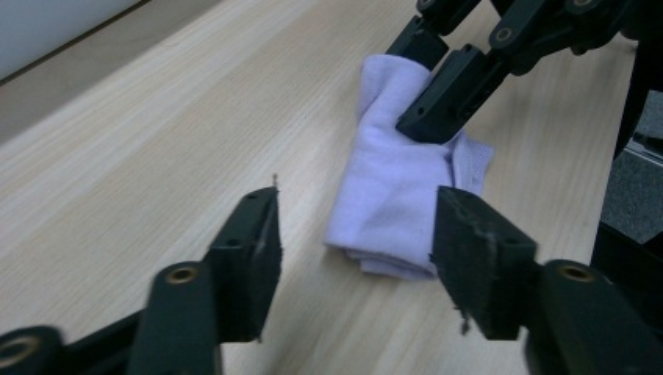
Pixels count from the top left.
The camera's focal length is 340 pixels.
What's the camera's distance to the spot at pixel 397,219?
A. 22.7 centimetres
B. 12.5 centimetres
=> B
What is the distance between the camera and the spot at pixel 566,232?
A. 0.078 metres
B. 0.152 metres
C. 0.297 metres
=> B
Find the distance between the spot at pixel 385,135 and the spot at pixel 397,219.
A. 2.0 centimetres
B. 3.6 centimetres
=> B
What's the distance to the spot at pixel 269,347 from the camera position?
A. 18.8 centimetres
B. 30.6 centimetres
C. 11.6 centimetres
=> C
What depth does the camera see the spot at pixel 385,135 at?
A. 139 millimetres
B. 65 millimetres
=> A
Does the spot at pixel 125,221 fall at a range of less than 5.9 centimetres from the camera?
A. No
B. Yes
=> A
